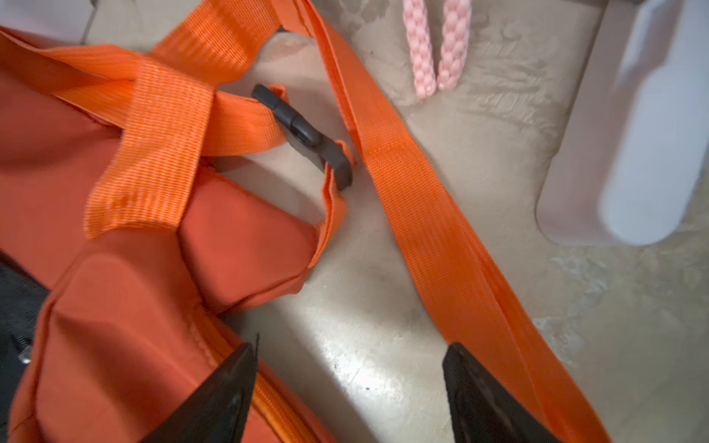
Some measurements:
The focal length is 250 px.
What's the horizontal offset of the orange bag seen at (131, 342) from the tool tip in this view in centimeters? Left by 10.8cm
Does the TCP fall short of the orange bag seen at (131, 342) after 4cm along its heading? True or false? False
